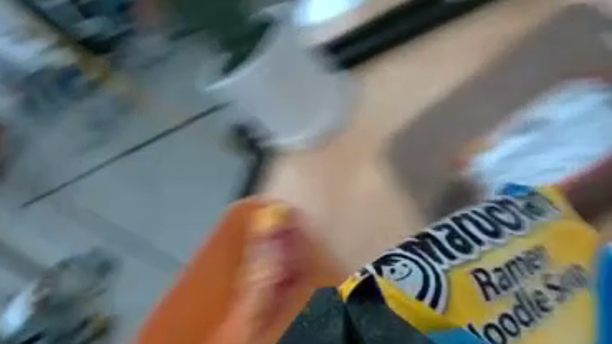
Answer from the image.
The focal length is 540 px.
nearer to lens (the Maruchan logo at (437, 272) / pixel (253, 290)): Maruchan logo at (437, 272)
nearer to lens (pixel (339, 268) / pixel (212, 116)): pixel (339, 268)
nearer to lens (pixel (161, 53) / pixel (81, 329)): pixel (81, 329)
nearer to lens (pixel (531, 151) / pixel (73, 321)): pixel (531, 151)
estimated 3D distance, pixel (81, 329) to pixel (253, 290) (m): 2.41
